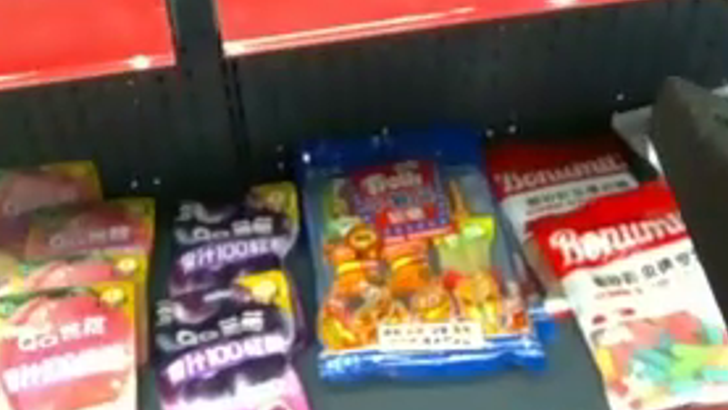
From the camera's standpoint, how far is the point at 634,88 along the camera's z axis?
0.822 m

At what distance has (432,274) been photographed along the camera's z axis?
677 millimetres

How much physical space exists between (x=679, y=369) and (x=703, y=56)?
0.315 meters

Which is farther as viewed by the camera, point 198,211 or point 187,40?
point 198,211

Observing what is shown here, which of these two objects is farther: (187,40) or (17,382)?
(17,382)

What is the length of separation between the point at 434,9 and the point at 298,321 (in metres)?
0.386

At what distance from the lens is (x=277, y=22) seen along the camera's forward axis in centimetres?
32.3

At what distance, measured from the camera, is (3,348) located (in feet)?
2.083

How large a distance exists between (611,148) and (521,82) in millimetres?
95

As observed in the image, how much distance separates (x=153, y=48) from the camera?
31.9 cm

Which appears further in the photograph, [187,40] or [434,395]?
[434,395]

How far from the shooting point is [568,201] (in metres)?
0.725

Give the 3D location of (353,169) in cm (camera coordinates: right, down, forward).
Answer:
(-1.0, -3.1, 74.5)

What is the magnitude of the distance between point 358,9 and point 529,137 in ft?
1.705

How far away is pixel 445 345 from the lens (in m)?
0.636

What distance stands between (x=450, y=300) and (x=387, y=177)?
130 millimetres

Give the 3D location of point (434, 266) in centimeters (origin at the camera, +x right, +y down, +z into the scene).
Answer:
(5.3, 4.7, 68.1)

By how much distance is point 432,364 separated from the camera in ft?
2.086

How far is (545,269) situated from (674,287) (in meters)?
0.091

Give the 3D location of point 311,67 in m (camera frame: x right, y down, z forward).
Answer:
(-0.046, -0.119, 0.737)

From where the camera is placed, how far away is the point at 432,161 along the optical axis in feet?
2.473
